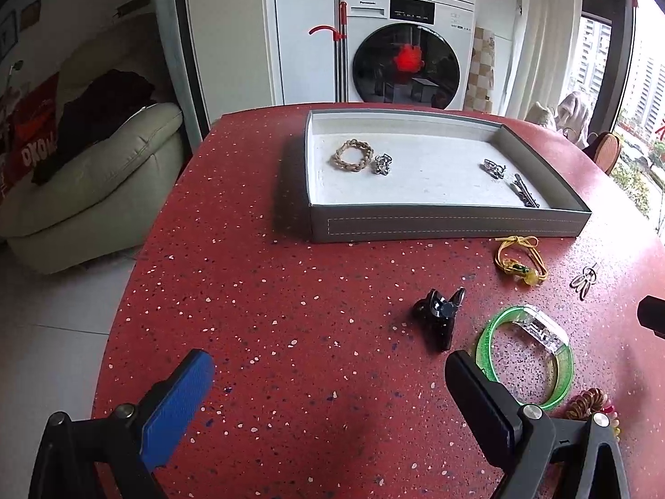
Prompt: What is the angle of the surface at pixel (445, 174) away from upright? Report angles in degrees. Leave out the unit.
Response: 90

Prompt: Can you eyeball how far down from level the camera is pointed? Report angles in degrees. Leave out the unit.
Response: 47

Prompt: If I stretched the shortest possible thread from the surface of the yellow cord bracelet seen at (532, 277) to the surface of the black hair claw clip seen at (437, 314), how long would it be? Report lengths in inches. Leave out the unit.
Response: 2

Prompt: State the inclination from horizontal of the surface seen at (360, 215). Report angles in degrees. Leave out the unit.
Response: 88

